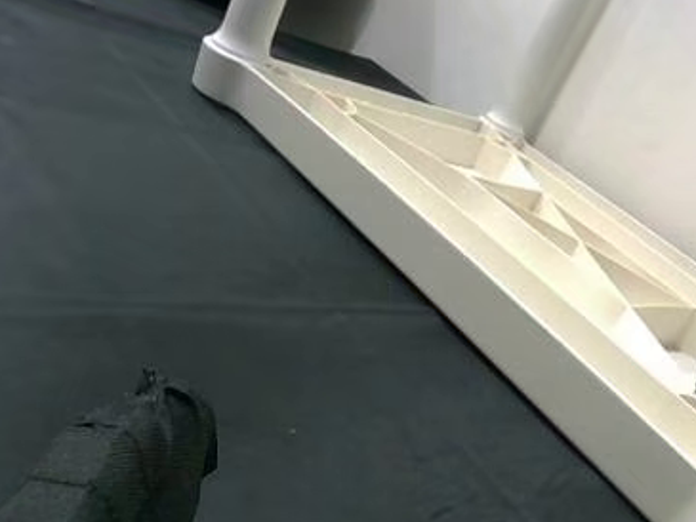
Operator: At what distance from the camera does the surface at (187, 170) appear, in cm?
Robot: 47.4 centimeters.
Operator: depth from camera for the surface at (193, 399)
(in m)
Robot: 0.097 meters.
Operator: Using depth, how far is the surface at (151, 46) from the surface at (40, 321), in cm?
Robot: 42.1 centimeters.
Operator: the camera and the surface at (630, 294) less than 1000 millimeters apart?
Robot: Yes.
